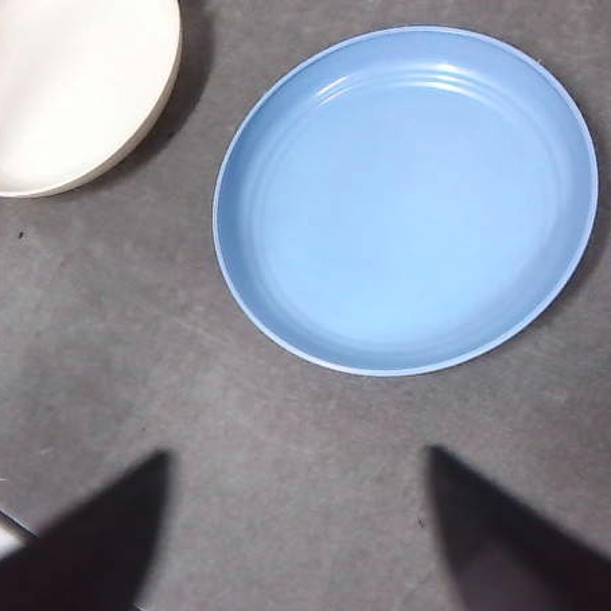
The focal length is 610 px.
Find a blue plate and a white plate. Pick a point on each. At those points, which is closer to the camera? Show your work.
Blue plate: at (408, 187), depth ≈ 34.0 cm
White plate: at (46, 90), depth ≈ 41.9 cm
Compare the depths: 34.0 < 41.9
Answer: blue plate
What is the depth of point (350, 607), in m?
0.294
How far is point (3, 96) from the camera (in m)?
0.430
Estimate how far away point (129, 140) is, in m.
0.371
